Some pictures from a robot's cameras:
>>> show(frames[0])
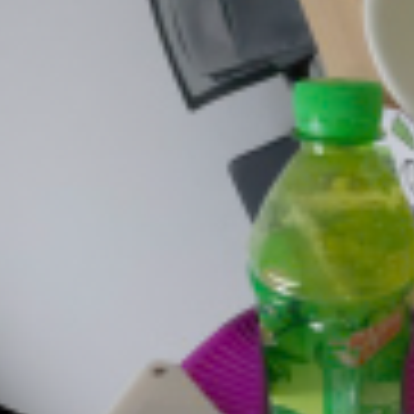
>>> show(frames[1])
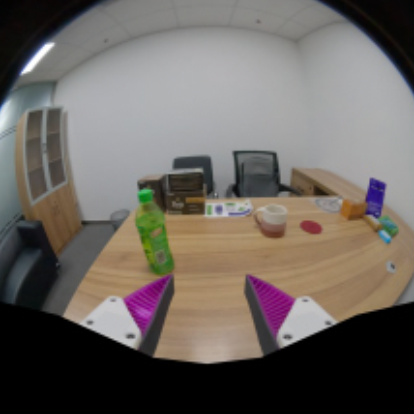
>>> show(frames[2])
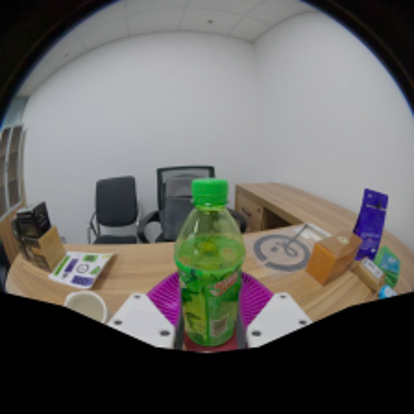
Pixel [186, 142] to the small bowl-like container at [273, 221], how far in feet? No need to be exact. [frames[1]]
5 feet or so.
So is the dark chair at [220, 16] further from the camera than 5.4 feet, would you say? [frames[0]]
no
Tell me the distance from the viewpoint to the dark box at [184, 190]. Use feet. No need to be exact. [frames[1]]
2 feet from the camera.
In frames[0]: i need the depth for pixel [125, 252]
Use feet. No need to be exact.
I'd estimate 5 feet.
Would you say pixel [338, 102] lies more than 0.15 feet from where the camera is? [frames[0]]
yes
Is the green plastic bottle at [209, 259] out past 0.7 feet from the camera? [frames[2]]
no
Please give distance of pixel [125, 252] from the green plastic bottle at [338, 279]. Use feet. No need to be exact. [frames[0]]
5 feet
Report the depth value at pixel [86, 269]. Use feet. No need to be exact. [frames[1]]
About 4 feet from the camera.
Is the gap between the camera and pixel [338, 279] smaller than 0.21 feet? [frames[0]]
no
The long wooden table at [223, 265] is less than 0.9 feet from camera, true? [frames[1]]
no
